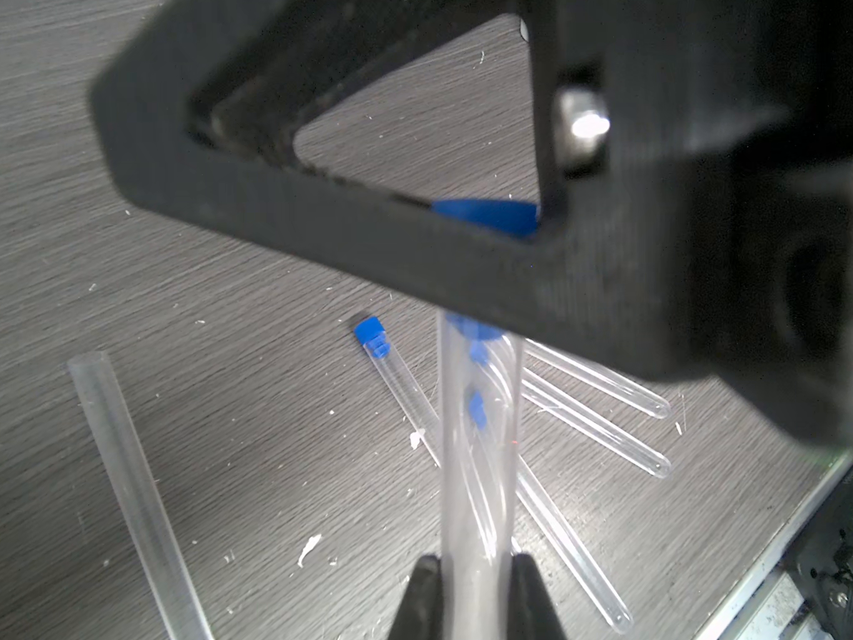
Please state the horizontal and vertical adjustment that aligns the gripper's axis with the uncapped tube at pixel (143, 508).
The sideways and vertical offset from the gripper's axis to the uncapped tube at pixel (143, 508) is 15.1 cm left and 6.5 cm down.
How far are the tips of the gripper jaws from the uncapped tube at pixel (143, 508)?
The Euclidean distance from the gripper fingertips to the uncapped tube at pixel (143, 508) is 18.4 cm.
